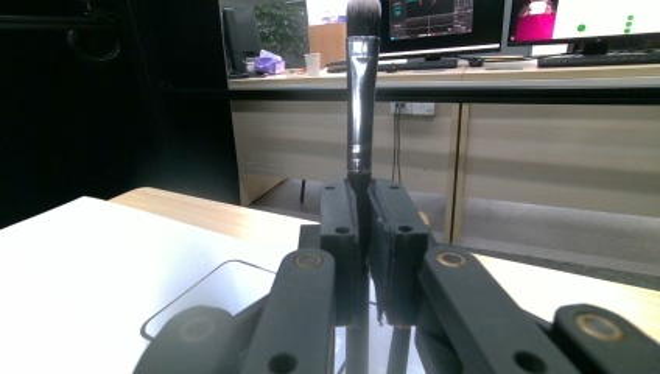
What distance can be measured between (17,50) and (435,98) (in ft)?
4.38

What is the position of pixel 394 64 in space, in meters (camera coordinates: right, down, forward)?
(0.307, -0.571, 1.590)

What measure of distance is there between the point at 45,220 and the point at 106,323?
0.31 metres

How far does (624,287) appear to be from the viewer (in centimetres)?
31.2

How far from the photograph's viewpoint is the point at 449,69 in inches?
54.15

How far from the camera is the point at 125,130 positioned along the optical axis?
56.32 inches

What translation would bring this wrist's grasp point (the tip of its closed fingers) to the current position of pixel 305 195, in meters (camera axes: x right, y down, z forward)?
(-0.156, 0.053, 2.022)

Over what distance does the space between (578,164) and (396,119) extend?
0.68 m

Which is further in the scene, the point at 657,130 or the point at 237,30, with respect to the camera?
the point at 237,30

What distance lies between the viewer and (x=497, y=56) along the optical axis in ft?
4.83

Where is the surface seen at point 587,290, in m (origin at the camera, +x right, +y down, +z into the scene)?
(0.241, 0.097, 0.313)

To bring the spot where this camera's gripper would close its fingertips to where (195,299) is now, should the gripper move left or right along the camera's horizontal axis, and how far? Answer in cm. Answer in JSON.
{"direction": "left", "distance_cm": 13.4}

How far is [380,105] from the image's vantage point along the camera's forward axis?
1.42 meters

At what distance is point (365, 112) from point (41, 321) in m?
0.37

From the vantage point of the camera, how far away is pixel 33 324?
0.30 meters

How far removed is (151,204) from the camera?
574mm

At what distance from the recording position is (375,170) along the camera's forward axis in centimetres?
154.7

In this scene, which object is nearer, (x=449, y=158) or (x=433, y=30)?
(x=449, y=158)

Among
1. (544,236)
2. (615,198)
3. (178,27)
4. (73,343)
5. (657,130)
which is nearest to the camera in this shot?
(73,343)

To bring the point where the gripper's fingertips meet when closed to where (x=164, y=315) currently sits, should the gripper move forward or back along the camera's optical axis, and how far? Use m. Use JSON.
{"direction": "forward", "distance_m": 0.187}

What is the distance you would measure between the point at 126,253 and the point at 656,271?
1726mm

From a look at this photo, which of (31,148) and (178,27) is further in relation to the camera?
(178,27)

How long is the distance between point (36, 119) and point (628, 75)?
1924 mm

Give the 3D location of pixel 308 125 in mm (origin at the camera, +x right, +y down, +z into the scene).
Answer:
(-97, -290, 1620)

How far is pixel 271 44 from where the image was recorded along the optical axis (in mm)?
4280

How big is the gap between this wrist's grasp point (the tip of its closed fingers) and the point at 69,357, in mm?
291

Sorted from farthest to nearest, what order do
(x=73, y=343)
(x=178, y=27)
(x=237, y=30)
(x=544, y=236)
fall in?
(x=237, y=30)
(x=544, y=236)
(x=178, y=27)
(x=73, y=343)
